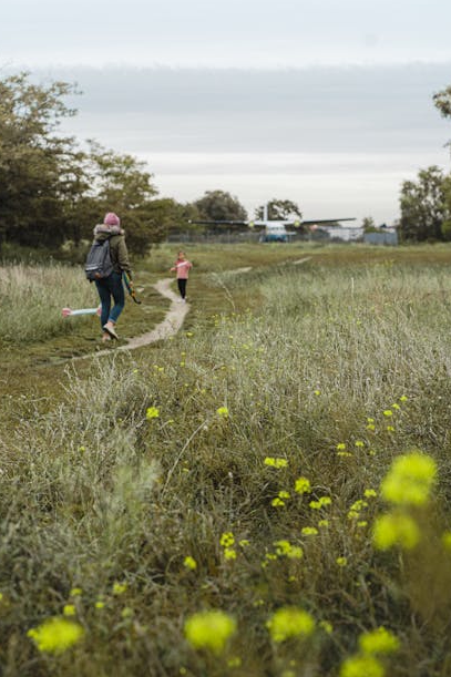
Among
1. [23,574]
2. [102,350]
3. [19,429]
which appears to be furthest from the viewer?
[102,350]

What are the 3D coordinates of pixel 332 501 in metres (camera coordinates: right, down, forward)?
(0.65, 0.99, 4.08)

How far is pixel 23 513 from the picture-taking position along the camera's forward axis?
344 cm

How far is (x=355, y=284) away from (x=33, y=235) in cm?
1965

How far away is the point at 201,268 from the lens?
112ft

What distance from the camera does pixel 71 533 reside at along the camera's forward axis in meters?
3.15

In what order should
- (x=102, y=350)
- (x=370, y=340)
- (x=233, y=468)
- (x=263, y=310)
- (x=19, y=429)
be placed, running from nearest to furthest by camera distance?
(x=233, y=468) → (x=19, y=429) → (x=370, y=340) → (x=102, y=350) → (x=263, y=310)

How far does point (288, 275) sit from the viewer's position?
71.9 ft

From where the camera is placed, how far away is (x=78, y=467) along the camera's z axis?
4.13 m

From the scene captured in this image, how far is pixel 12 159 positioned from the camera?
2704 cm

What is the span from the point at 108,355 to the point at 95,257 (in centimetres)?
187

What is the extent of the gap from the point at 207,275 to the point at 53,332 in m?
17.6

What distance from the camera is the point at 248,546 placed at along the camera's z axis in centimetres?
337

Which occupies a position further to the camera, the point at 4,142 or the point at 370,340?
the point at 4,142

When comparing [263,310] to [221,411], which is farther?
[263,310]

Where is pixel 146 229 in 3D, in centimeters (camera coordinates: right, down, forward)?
(-372, -512, 3210)

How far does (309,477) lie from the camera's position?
14.1 ft

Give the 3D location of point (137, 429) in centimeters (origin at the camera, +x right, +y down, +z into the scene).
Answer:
(-69, 72, 530)

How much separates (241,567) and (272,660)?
629 mm

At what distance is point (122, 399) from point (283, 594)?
323 cm

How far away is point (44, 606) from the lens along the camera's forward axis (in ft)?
9.24

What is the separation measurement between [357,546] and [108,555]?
3.95 ft

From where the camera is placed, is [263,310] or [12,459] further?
[263,310]
